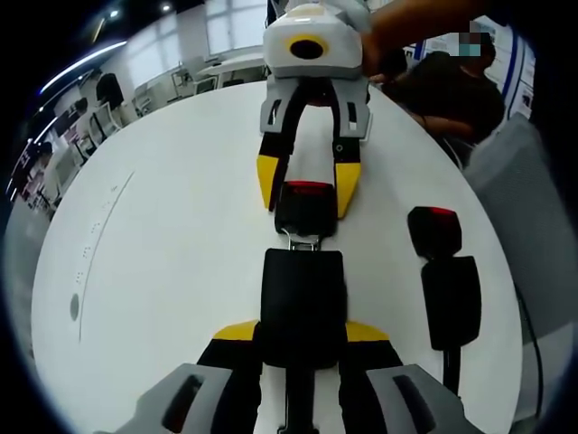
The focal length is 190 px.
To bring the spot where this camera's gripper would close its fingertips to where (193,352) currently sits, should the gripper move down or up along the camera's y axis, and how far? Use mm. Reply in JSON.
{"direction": "down", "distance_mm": 35}

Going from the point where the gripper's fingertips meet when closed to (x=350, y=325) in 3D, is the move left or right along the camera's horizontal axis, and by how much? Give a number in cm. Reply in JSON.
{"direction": "right", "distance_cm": 2.6}

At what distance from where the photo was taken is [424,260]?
0.145 metres

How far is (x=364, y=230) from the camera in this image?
0.163 metres

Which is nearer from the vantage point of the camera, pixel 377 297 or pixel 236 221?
pixel 377 297

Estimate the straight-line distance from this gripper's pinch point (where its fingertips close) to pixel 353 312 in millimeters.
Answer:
39

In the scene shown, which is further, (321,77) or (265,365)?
(321,77)

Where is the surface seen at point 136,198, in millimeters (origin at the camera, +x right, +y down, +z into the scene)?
(-226, -44, 196)

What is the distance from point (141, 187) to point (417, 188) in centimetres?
37.5

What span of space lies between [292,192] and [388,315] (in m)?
0.123

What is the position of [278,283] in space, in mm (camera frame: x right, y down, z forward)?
(-10, 30, 103)

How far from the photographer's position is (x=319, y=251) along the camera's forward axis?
112 mm

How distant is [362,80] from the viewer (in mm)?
123

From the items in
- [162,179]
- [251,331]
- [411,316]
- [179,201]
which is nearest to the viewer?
[251,331]

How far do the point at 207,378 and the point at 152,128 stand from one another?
1.815ft

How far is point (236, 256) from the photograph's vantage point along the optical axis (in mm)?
151

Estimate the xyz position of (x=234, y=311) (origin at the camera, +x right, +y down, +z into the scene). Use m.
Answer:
(-0.047, 0.061, 0.127)

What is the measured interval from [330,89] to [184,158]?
0.220 meters

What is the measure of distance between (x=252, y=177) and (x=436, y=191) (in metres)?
0.226

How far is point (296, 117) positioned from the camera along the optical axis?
0.162 metres

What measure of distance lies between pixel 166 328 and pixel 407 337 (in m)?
0.193

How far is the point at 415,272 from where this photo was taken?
0.139 meters

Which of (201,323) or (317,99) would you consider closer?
(201,323)

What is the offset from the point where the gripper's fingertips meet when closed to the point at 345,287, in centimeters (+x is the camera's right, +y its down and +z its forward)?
(3.3, -1.5, 2.1)

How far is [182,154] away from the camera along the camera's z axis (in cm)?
24.1

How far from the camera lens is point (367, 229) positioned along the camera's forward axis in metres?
0.163

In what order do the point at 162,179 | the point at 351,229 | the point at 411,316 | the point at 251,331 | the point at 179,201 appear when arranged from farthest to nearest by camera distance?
the point at 162,179, the point at 179,201, the point at 351,229, the point at 411,316, the point at 251,331
